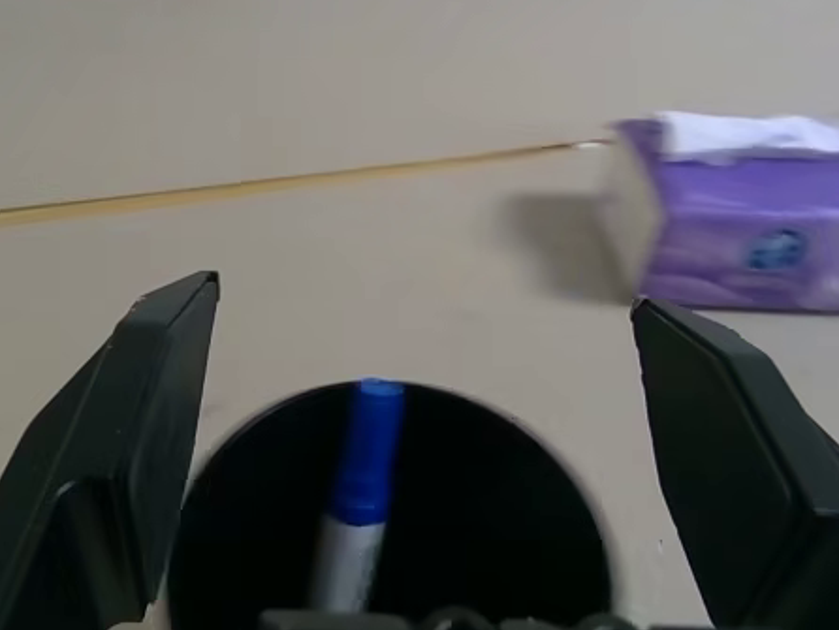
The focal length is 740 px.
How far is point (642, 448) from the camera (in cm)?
31.3
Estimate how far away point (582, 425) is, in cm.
32.2
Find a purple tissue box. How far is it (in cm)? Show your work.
Position in the image: (798, 236)
Endpoints: (737, 307), (764, 159)
Apparent size = √((764 - 737)² + (307 - 159)²) = 150 px
Real size ≈ 7.7 cm
Distance from the camera = focal length × real size / apparent size = 740 × 7.7 / 150 = 38.0 cm
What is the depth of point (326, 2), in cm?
75.2
